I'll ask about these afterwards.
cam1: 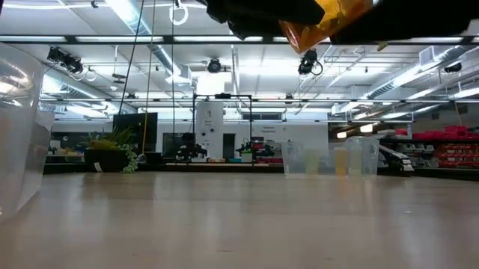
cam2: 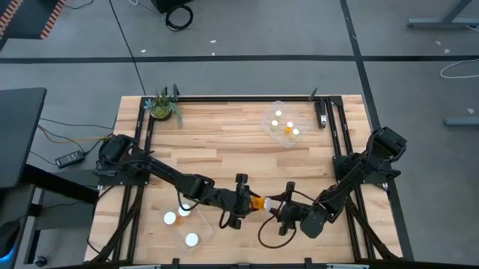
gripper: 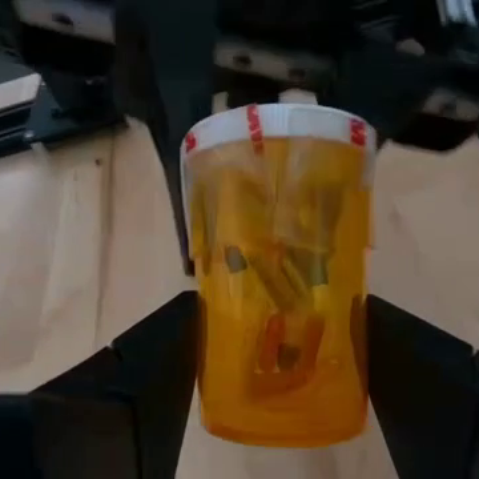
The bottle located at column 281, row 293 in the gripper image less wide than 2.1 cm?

No

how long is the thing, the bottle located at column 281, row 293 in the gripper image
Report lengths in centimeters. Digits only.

7.2

